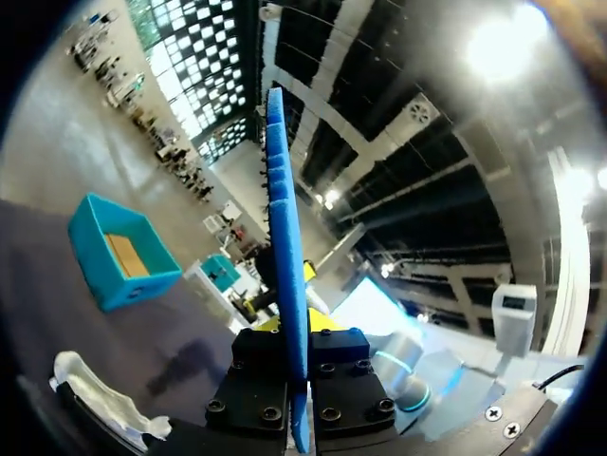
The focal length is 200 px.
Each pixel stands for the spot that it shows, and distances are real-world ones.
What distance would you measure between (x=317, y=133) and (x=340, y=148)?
1014 millimetres

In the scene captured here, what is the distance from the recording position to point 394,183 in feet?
18.030

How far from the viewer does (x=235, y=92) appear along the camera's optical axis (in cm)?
650.7

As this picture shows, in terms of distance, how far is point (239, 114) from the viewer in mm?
7670

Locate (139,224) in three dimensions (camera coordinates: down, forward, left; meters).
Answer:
(-0.034, 0.634, 0.671)

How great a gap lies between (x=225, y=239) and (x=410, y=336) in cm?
723.8

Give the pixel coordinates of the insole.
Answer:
(285,247)

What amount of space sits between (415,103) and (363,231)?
5052 mm

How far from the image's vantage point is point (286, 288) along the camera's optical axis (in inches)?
2.39

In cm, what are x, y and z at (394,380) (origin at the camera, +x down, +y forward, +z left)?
(36.1, 35.4, -22.7)

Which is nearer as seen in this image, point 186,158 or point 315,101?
point 315,101

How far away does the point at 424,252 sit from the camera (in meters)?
5.848

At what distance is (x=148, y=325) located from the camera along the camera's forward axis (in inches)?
16.62

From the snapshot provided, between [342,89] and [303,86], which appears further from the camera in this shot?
[303,86]

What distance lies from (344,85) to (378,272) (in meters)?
7.191

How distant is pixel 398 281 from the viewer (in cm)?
757.3

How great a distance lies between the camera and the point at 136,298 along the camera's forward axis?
421 millimetres

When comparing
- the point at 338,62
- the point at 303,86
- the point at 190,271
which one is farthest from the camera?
the point at 303,86
